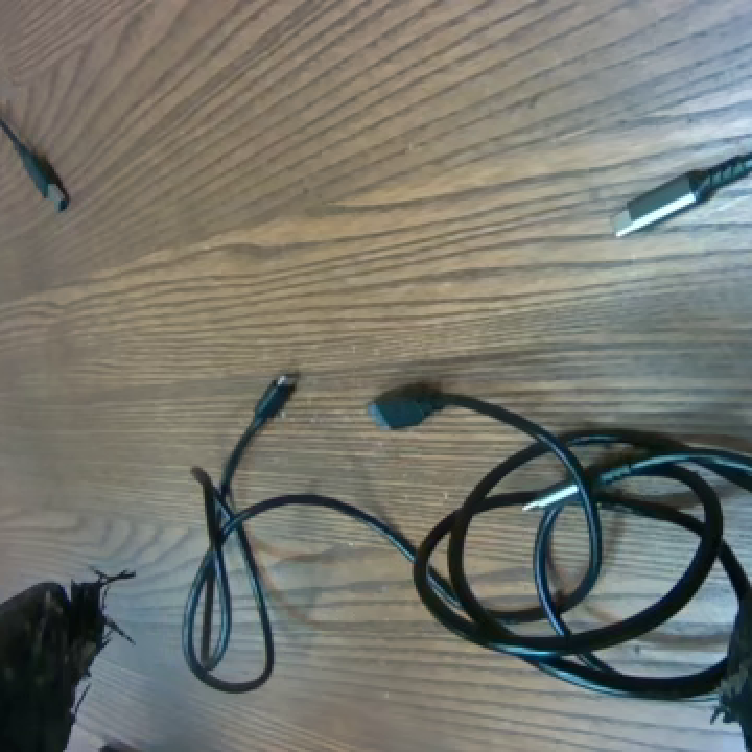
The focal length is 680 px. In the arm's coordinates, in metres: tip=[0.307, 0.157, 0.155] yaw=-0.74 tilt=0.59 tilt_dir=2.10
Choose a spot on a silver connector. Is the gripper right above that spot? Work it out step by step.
Silver connector: pixel (669, 199)
Going straight down, the gripper lands at: (684, 370)
Error right in the picture ≈ -0.009 m
Error up in the picture ≈ 0.056 m
Picture right, in the arm's axes = (cos(yaw), sin(yaw)) = (cos(-0.74), sin(-0.74)) = (0.738, -0.674)
Picture up, in the arm's axes = (-sin(yaw), cos(yaw)) = (0.674, 0.738)
Move = error right × picture right + error up × picture up = -0.009 × (0.738, -0.674) + 0.056 × (0.674, 0.738) = (0.031, 0.047) m
New position = tip + move = (0.307, 0.157) + (0.031, 0.047) = (0.338, 0.204) m
Distance to move = √(0.031² + 0.047²) = 0.056 m
Lined up (within 0.02 m)? 0.056 ≥ 0.02, so no
